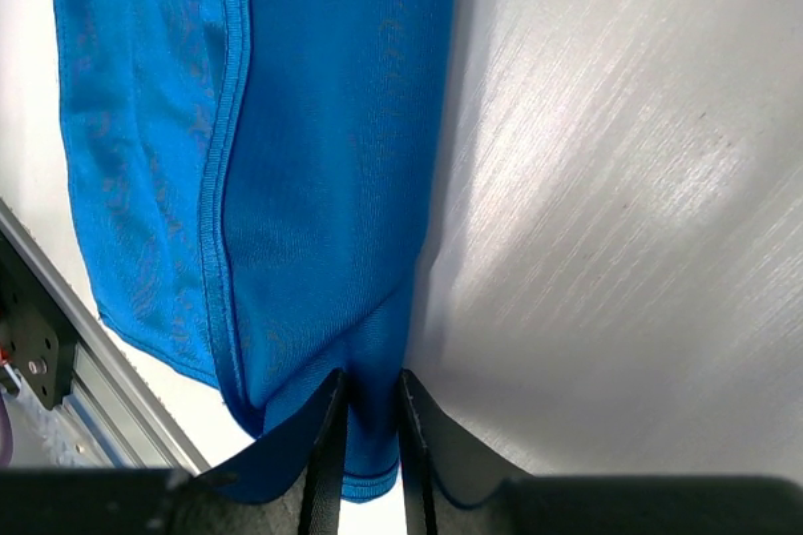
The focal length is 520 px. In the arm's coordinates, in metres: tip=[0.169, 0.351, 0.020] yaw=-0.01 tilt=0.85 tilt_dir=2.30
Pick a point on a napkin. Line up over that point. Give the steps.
Napkin: pixel (311, 173)
Where the gripper would land: (369, 381)
Gap right in the picture ≈ -0.017 m
Gap up in the picture ≈ 0.057 m
Picture right, in the arm's axes = (cos(yaw), sin(yaw)) = (cos(-0.01), sin(-0.01)) = (1.000, -0.010)
Picture up, in the arm's axes = (-sin(yaw), cos(yaw)) = (0.010, 1.000)
Move = gap right × picture right + gap up × picture up = -0.017 × (1.000, -0.010) + 0.057 × (0.010, 1.000) = (-0.016, 0.057) m
New position = tip + move = (0.169, 0.351) + (-0.016, 0.057) = (0.153, 0.408) m
Length of the move = √((-0.016)² + 0.057²) = 0.059 m
Lined up already (within 0.02 m)? 0.059 ≥ 0.02, so no
